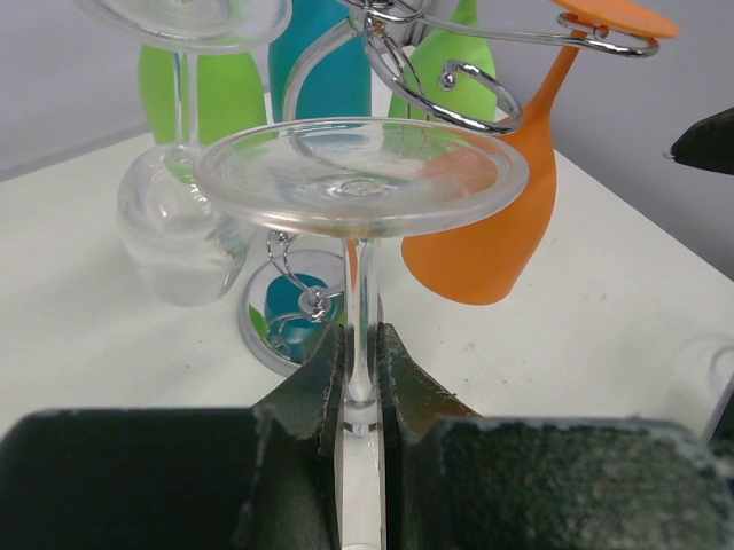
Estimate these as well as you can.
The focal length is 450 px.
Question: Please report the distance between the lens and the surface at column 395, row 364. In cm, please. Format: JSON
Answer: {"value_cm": 10.4}

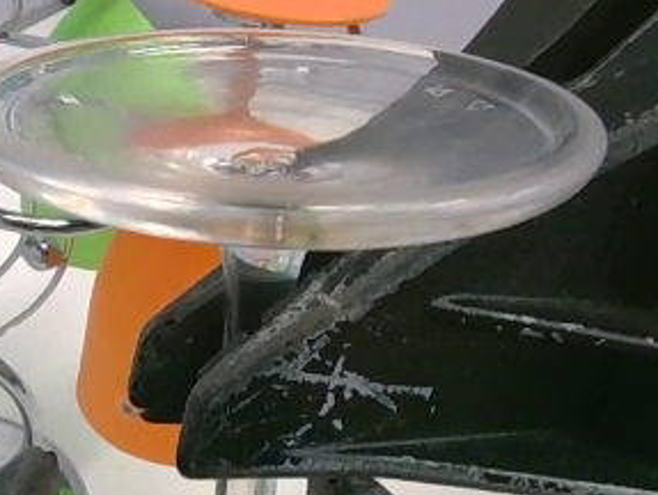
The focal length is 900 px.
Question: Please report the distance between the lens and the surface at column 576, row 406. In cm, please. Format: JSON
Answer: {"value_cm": 13.5}

